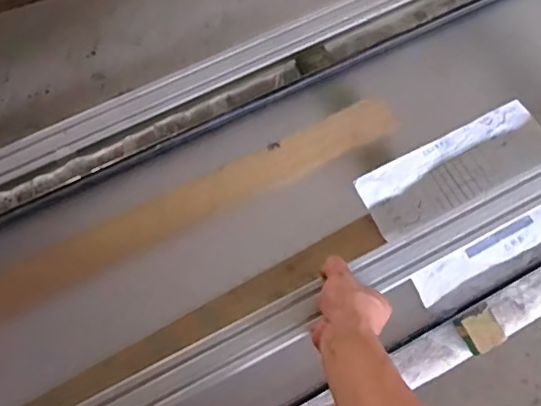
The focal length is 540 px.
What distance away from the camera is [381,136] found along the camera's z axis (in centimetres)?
81.2

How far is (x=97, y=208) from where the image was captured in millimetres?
747

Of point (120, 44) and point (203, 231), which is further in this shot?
point (120, 44)

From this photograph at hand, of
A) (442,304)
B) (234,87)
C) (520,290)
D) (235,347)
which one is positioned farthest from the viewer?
(234,87)

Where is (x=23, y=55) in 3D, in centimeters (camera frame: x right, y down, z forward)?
(-79.4, -47.5, 173.1)

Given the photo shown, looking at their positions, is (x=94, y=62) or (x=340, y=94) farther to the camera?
(x=94, y=62)

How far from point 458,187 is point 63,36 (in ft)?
4.775

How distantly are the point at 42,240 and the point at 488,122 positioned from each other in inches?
25.73

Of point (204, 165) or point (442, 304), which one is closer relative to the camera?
point (442, 304)

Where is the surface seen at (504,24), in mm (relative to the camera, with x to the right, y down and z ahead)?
(379, -288, 873)

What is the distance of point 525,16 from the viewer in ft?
2.879

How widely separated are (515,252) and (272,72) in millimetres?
461

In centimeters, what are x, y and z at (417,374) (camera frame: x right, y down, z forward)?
(20.4, 23.8, 74.8)

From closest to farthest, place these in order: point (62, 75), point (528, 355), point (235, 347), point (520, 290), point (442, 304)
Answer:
point (235, 347), point (442, 304), point (520, 290), point (528, 355), point (62, 75)

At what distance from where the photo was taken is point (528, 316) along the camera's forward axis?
779 millimetres

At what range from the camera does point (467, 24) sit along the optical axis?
86.8 centimetres

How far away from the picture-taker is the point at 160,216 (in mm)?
733

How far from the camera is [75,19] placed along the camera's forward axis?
5.693 feet

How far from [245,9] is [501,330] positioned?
1.517 metres

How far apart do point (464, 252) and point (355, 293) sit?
22.1cm

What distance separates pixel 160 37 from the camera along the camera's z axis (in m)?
1.906

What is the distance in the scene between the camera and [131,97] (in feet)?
2.654

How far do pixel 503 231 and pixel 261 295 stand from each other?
34.2cm
